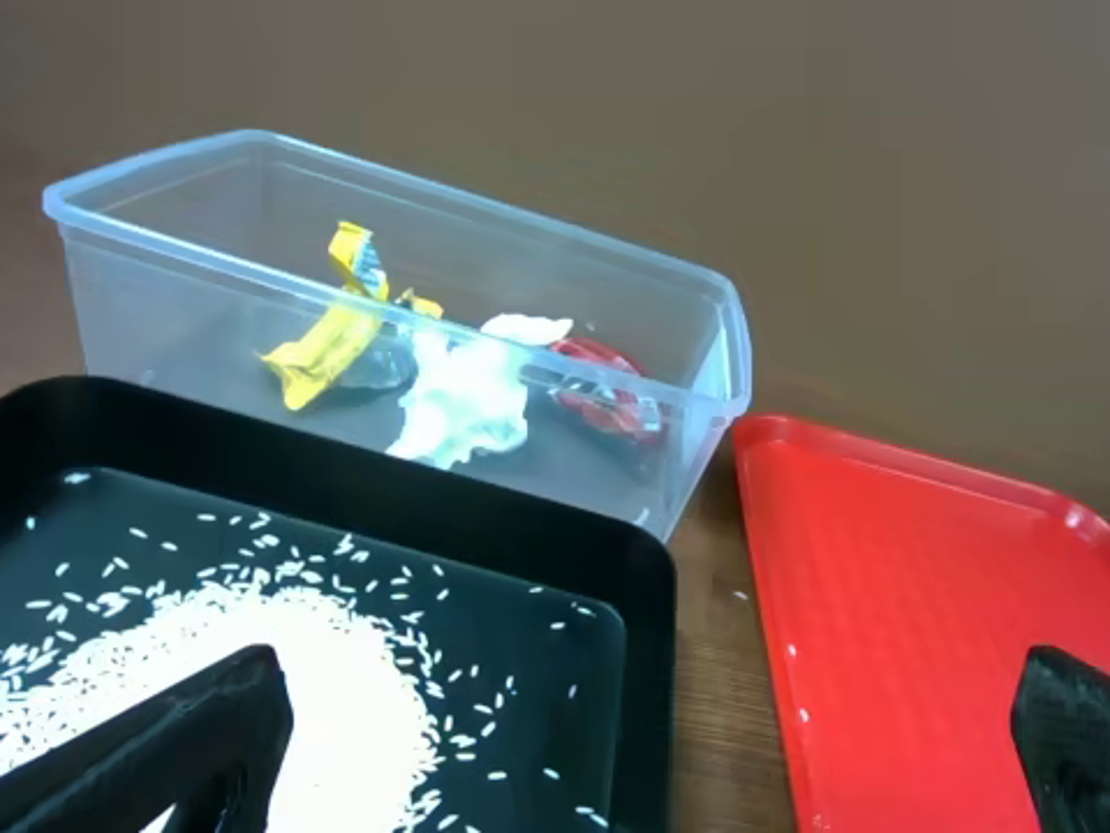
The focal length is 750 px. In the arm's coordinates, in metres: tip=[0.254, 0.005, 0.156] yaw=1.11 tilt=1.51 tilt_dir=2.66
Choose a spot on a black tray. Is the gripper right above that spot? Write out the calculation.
Black tray: at (114, 429)
Going straight down, the gripper lands: below the image
Gap right in the image ≈ -0.191 m
Gap up in the image ≈ 0.201 m
Image right, in the arm's axes = (cos(yaw), sin(yaw)) = (cos(1.11), sin(1.11)) = (0.445, 0.896)
Image up, in the arm's axes = (-sin(yaw), cos(yaw)) = (-0.896, 0.445)
Move = gap right × image right + gap up × image up = -0.191 × (0.445, 0.896) + 0.201 × (-0.896, 0.445) = (-0.265, -0.082) m
Goal = tip + move = (0.254, 0.005) + (-0.265, -0.082) = (-0.011, -0.077) m
Distance to move = √((-0.265)² + (-0.082)²) = 0.277 m
Lined up (within 0.02 m)? 0.277 ≥ 0.02, so no
